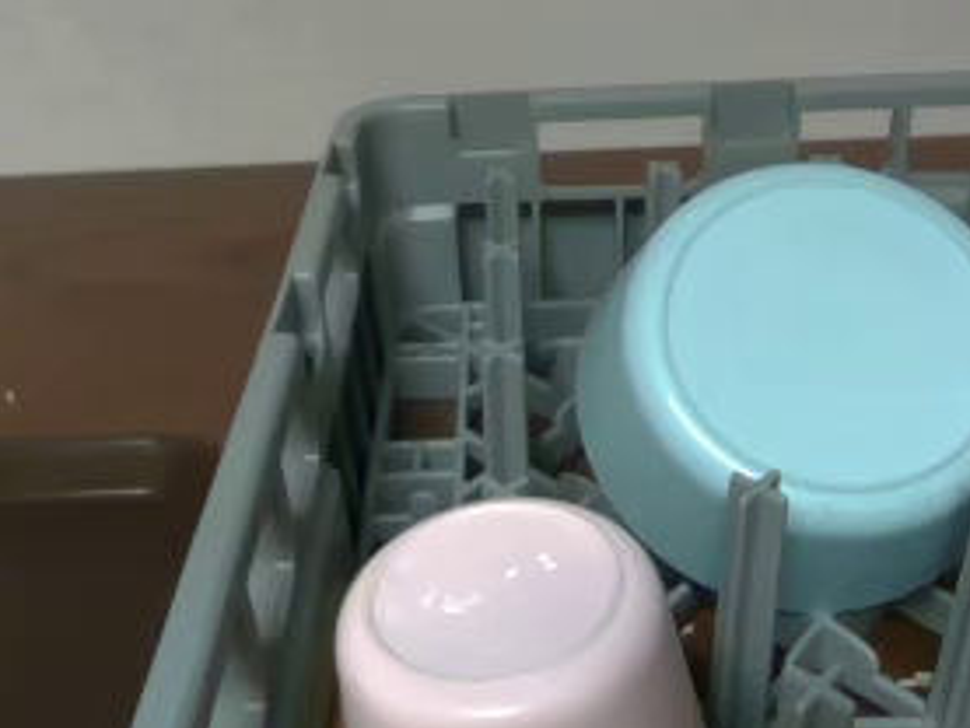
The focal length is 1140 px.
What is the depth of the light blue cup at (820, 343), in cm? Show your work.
Real size ≈ 11.0 cm
Edges: (705, 582), (899, 182)
Size in the image = √((899 - 705)² + (582 - 182)²) = 445 px
Distance from the camera = focal length × real size / size in the image = 1140 × 11.0 / 445 = 28.2 cm
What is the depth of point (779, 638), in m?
0.286
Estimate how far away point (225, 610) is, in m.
0.201
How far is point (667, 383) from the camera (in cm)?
26.6
